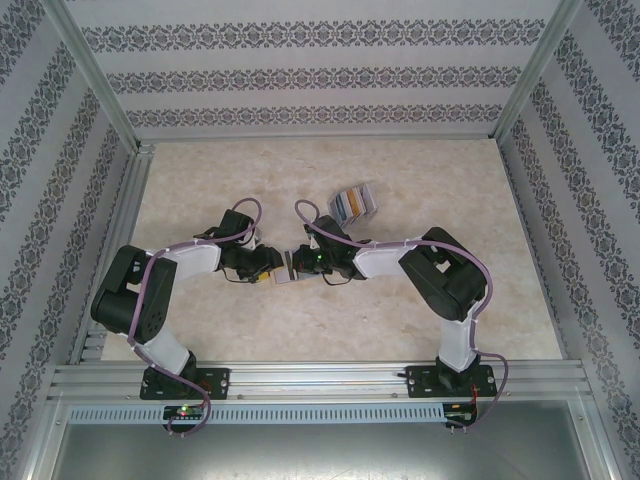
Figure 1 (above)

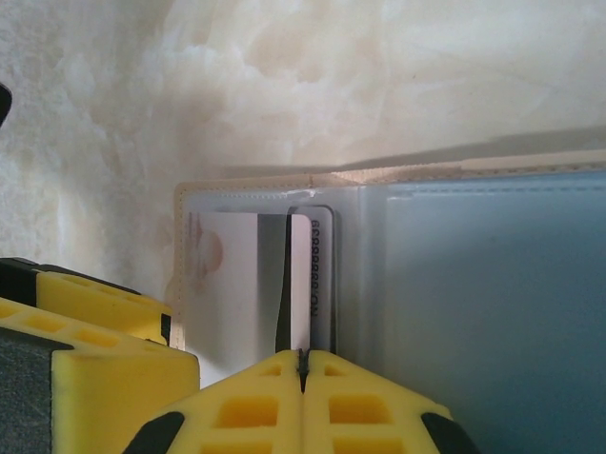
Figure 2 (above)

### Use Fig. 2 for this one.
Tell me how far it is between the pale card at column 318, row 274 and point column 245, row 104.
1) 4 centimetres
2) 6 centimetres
2)

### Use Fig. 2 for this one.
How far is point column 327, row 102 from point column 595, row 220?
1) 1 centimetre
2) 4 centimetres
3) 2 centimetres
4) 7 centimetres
4)

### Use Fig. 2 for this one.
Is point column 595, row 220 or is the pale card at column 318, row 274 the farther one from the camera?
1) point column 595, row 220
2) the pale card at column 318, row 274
2)

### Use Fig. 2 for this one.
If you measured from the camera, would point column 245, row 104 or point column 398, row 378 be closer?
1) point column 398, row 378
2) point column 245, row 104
1)

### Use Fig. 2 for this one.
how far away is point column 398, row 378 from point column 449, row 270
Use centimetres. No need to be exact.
3 centimetres.

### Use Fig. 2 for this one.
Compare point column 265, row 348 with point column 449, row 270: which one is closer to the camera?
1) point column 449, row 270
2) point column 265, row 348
1)

